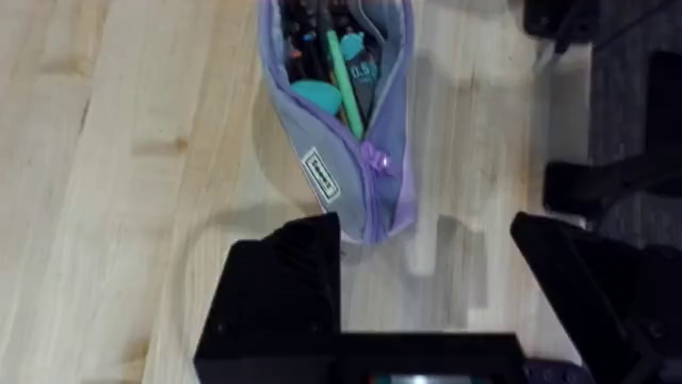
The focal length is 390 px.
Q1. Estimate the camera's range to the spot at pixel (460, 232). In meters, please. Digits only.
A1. 0.34

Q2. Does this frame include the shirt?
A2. no

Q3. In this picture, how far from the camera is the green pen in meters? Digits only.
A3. 0.31

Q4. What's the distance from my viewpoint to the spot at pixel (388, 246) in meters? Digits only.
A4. 0.33

